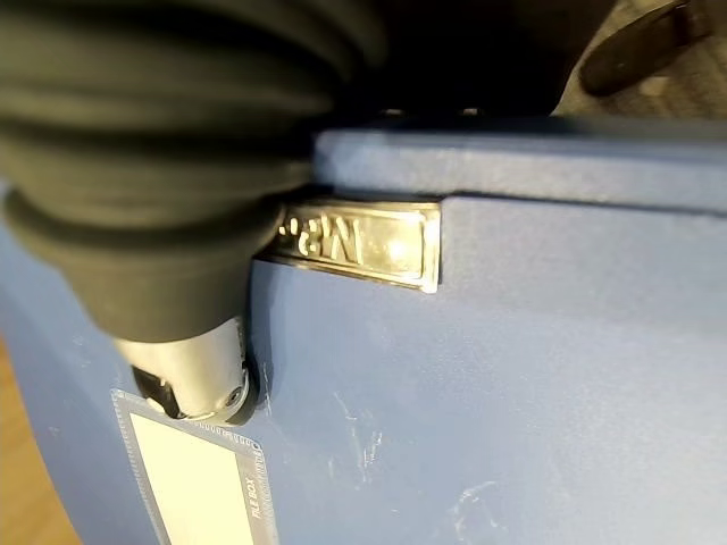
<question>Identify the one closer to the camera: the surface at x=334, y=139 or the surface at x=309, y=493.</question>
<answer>the surface at x=334, y=139</answer>
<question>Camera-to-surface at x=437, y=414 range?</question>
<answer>approx. 8.7 centimetres</answer>
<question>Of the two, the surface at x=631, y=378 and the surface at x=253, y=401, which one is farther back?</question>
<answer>the surface at x=253, y=401</answer>
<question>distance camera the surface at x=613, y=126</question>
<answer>approx. 5.9 centimetres</answer>
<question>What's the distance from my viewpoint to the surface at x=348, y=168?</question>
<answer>approx. 7.4 centimetres</answer>
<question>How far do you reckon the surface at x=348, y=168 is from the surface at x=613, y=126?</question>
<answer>approx. 4.6 centimetres</answer>
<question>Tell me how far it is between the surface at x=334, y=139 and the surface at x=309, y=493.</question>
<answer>approx. 11.0 centimetres</answer>
